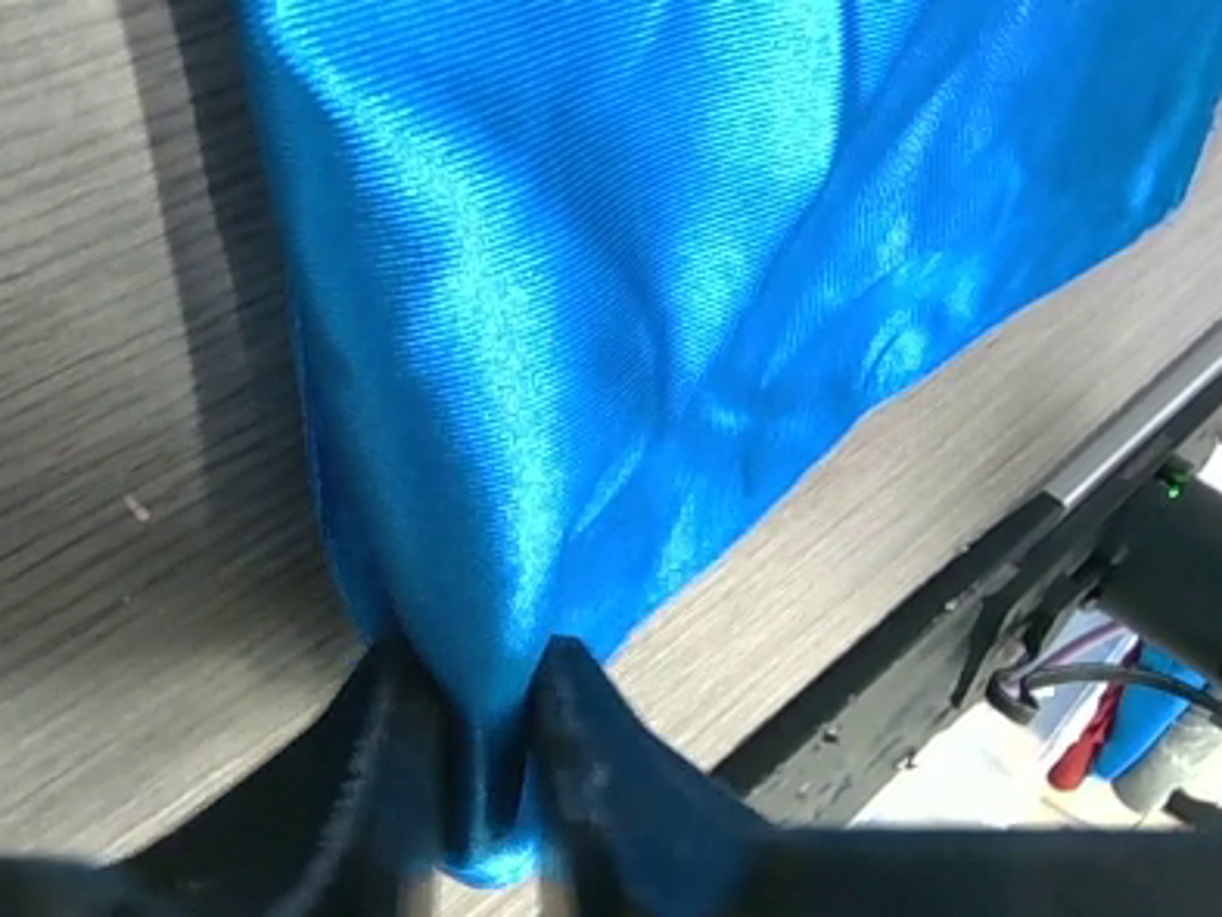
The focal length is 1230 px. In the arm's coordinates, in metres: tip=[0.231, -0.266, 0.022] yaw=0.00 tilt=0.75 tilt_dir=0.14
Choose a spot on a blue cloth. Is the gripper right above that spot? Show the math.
Blue cloth: pixel (704, 73)
Going straight down, the gripper lands at: (424, 590)
Gap right in the image ≈ 0.036 m
Gap up in the image ≈ 0.060 m
Image right, in the arm's axes = (cos(yaw), sin(yaw)) = (cos(0.00), sin(0.00)) = (1.000, 0.000)
Image up, in the arm's axes = (-sin(yaw), cos(yaw)) = (0.000, 1.000)
Move = gap right · image right + gap up · image up = 0.036 · (1.000, 0.000) + 0.060 · (0.000, 1.000) = (0.036, 0.060) m
Goal = tip + move = (0.231, -0.266) + (0.036, 0.060) = (0.267, -0.206) m
Length of the move = √(0.036² + 0.060²) = 0.070 m
Lined up (within 0.02 m)? 0.070 ≥ 0.02, so no
